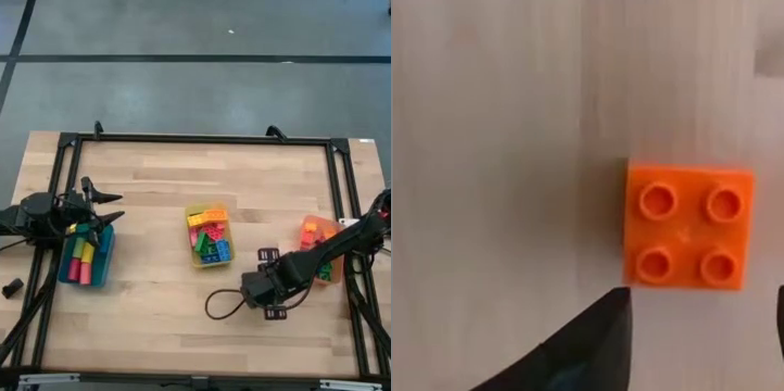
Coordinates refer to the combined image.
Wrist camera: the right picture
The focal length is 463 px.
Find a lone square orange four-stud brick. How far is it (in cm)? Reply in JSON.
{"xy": [687, 228], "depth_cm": 11.4}
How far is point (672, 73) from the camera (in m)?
0.124
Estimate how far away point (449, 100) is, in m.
0.123
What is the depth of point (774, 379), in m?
0.150
